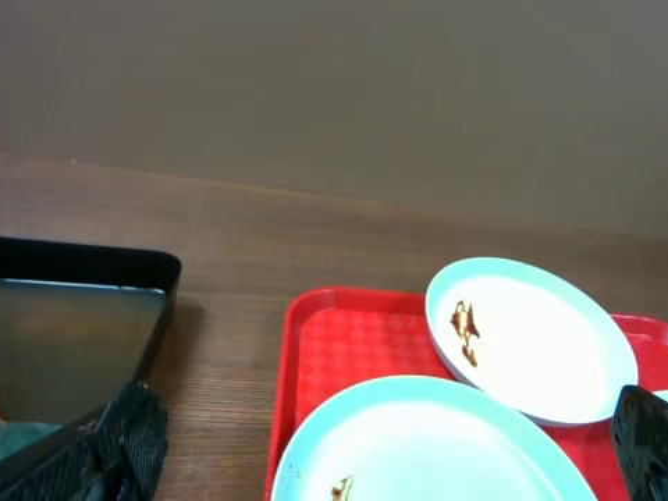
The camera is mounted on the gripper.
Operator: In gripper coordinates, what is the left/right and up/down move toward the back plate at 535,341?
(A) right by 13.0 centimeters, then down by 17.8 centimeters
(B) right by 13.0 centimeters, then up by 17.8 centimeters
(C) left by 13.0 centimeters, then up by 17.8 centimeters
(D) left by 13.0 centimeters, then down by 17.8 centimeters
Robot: (A)
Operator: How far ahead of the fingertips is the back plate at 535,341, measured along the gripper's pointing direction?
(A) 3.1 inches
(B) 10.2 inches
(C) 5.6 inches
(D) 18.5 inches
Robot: (B)
